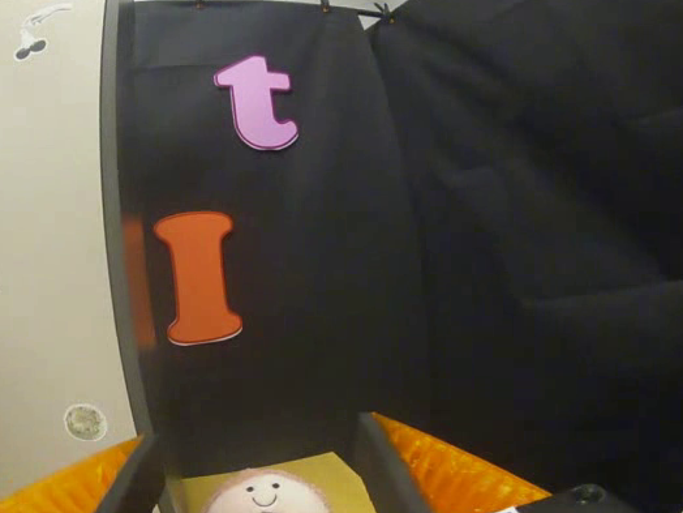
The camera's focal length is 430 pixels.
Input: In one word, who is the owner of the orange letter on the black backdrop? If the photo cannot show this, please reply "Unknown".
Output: Unknown
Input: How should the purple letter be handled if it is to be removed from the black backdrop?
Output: It should be peeled away slowly from its edges so that it does not bend or tear.
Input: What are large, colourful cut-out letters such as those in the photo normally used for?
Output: They are normally used for decorating displays or for teaching the alphabet.
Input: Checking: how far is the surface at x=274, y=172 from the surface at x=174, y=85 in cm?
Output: 34.4 centimeters.
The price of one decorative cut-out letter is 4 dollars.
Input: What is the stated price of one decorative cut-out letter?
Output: The stated price of one decorative cut-out letter is 4 dollars.
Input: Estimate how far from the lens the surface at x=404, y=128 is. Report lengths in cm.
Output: 108.5 centimeters.
